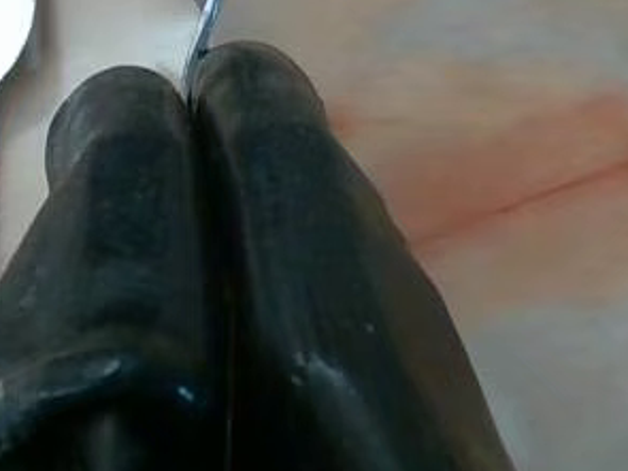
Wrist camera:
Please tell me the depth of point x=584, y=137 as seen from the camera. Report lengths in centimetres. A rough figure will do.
around 14 centimetres

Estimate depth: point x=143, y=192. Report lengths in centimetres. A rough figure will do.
around 7 centimetres

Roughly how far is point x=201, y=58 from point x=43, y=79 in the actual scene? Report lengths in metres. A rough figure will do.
around 0.05 metres

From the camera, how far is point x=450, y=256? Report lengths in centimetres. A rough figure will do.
around 13 centimetres

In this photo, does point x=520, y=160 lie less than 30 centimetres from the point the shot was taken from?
yes

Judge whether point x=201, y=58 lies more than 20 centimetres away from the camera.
no

